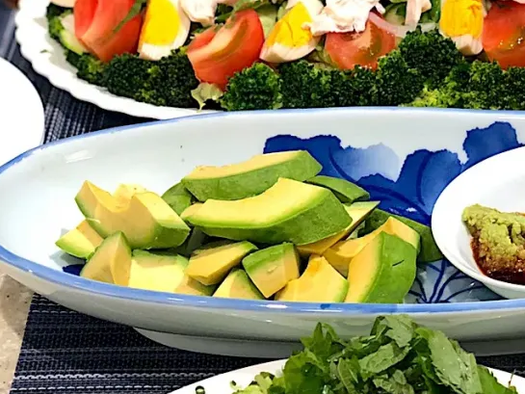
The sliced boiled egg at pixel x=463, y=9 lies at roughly 92.1 centimetres from the camera.
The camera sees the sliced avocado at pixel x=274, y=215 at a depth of 78.5 centimetres.
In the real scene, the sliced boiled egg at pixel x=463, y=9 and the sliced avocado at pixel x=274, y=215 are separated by 19.8 centimetres, point to point.
